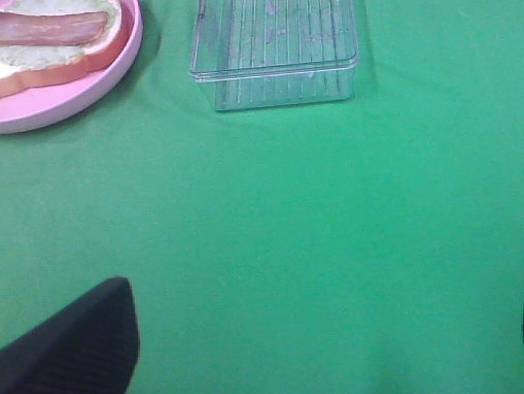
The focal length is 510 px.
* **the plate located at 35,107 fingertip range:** 16.4 inches
